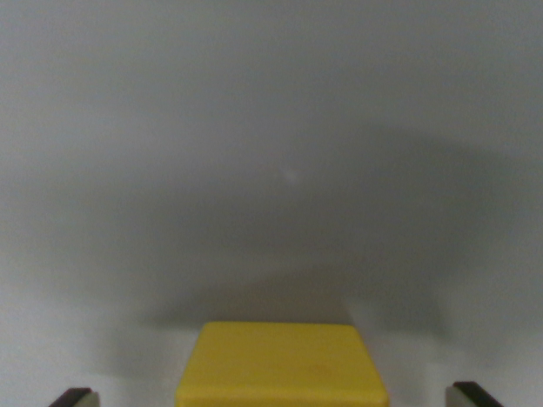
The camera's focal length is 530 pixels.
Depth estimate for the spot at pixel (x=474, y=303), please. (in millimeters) Looks like 154 millimeters.
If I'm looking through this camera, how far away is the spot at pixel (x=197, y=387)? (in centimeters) The spot at pixel (x=197, y=387) sits about 11.0 centimeters away.
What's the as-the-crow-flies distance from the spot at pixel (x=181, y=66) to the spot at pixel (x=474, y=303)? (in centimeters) They're about 10.7 centimeters apart.
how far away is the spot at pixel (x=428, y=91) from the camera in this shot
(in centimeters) I'd say 14.8 centimeters.
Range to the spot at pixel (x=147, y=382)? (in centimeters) Roughly 15.6 centimeters.
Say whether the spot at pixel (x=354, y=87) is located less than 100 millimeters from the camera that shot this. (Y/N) N
